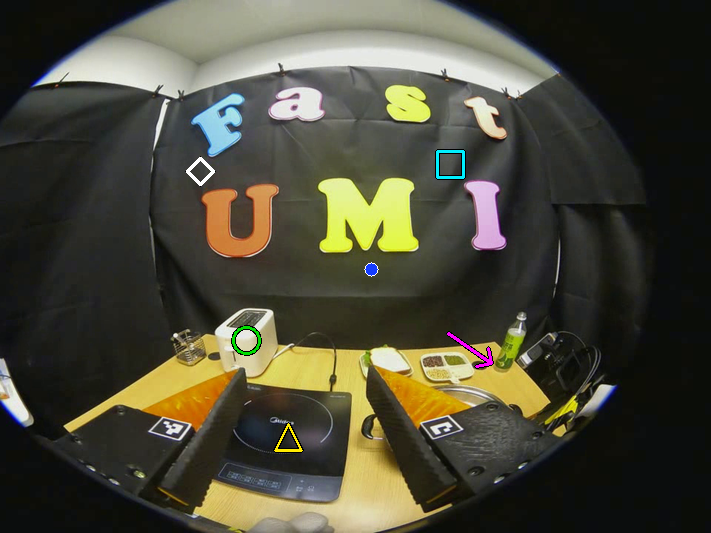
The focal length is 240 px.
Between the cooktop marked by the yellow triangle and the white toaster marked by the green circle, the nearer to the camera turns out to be the cooktop.
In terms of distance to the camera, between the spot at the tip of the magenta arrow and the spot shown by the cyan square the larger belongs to the spot shown by the cyan square.
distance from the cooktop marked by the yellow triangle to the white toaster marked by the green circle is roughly 28.6cm
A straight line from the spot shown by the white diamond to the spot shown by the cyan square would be 96.5cm long.
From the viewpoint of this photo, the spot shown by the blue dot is 79.6cm away.
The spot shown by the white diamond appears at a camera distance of 70.7cm.
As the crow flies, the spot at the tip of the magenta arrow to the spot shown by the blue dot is 53.7cm.
